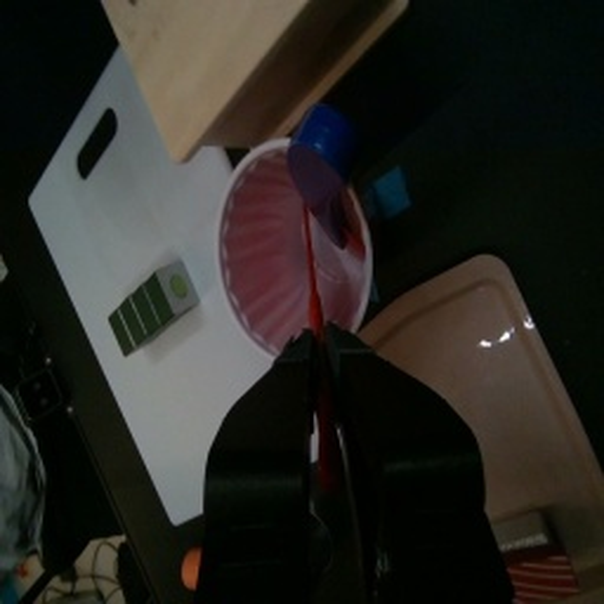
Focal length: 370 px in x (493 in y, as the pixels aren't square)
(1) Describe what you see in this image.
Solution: Looking down past a black two-finger gripper, there's a pink fluted bowl by a white cutting board, with a small green and grey box on the board, a wooden block-like object above and a pinkish tray to the right.
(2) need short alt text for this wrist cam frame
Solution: A black gripper works over a dark table with a pink bowl, a white cutting board and a pink tray.
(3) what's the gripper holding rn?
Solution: a thin red stick-like handle
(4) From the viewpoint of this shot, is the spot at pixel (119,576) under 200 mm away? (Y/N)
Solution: N
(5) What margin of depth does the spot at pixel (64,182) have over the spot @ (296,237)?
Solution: about 146 mm
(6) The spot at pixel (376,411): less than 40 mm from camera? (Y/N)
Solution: N
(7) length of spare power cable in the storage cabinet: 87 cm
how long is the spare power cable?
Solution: The spare power cable is 87 cm long.
